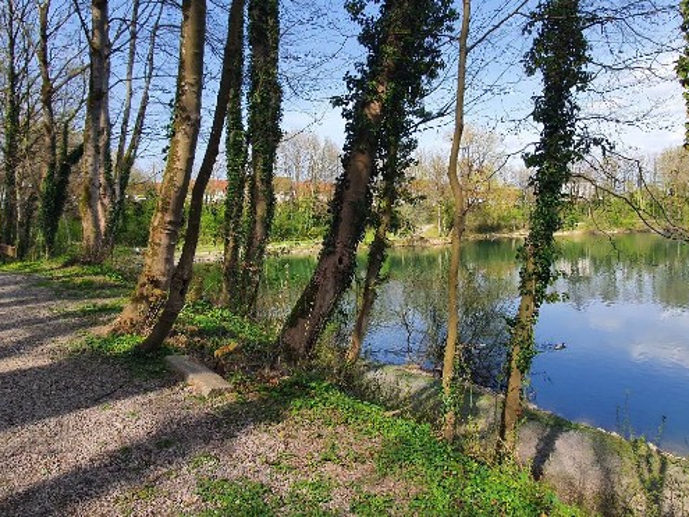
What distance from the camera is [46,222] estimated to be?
63.6 feet

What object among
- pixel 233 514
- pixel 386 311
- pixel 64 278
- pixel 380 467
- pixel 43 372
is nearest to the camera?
pixel 233 514

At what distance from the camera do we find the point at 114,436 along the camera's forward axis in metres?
4.82

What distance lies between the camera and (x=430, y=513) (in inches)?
159

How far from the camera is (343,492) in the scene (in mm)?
4170

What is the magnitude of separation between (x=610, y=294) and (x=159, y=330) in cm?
2083

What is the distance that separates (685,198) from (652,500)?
423 cm

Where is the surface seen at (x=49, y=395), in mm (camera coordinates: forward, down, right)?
(5767, 1339, -2892)

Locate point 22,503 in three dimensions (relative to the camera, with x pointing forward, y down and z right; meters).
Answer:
(3.72, 1.55, -2.03)

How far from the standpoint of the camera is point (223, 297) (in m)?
12.7

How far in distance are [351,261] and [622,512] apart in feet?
16.4

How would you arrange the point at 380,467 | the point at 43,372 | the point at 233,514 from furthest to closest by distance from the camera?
the point at 43,372, the point at 380,467, the point at 233,514

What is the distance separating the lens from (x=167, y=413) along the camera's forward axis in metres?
5.35

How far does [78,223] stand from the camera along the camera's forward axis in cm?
3313

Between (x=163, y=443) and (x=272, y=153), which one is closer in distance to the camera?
(x=163, y=443)

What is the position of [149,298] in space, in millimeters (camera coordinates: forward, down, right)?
(7865, 543, -2617)

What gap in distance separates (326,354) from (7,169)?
1821 centimetres

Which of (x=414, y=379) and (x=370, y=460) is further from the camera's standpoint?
(x=414, y=379)

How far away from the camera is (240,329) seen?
8912 mm

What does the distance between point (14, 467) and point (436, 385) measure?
27.2 feet

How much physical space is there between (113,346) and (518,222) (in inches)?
1727

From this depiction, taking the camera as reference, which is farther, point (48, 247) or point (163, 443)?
point (48, 247)

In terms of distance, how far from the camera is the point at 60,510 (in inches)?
144
